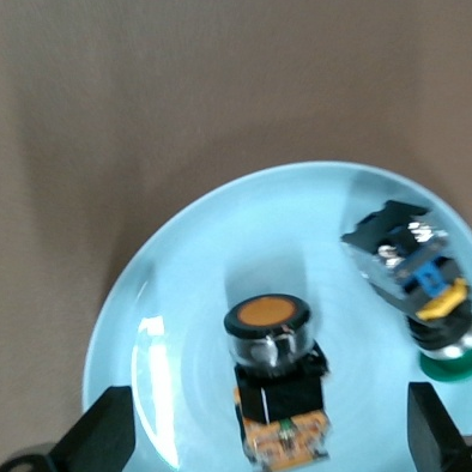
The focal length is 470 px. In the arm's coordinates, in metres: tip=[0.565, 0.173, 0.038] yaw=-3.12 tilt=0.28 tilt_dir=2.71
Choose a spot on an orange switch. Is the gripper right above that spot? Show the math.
Orange switch: pixel (271, 382)
Where the gripper would land: (266, 372)
Gap right in the picture ≈ 0.002 m
Gap up in the picture ≈ -0.005 m
Picture right, in the arm's axes = (cos(yaw), sin(yaw)) = (cos(-3.12), sin(-3.12)) = (-1.000, -0.022)
Picture up, in the arm's axes = (-sin(yaw), cos(yaw)) = (0.022, -1.000)
Move = gap right × picture right + gap up × picture up = 0.002 × (-1.000, -0.022) + (-0.005) × (0.022, -1.000) = (-0.002, 0.005) m
New position = tip + move = (0.565, 0.173) + (-0.002, 0.005) = (0.563, 0.178) m
Length of the move = √((-0.002)² + 0.005²) = 0.005 m
Lined up (within 0.02 m)? 0.005 < 0.02, so yes
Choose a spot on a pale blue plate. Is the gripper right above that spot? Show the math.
Pale blue plate: pixel (156, 322)
Where the gripper would land: (266, 372)
Gap right in the picture ≈ -0.041 m
Gap up in the picture ≈ 0.014 m
Picture right, in the arm's axes = (cos(yaw), sin(yaw)) = (cos(-3.12), sin(-3.12)) = (-1.000, -0.022)
Picture up, in the arm's axes = (-sin(yaw), cos(yaw)) = (0.022, -1.000)
Move = gap right × picture right + gap up × picture up = -0.041 × (-1.000, -0.022) + 0.014 × (0.022, -1.000) = (0.041, -0.013) m
New position = tip + move = (0.565, 0.173) + (0.041, -0.013) = (0.606, 0.160) m
Length of the move = √(0.041² + (-0.013)²) = 0.043 m
Lined up (within 0.02 m)? 0.043 ≥ 0.02, so no
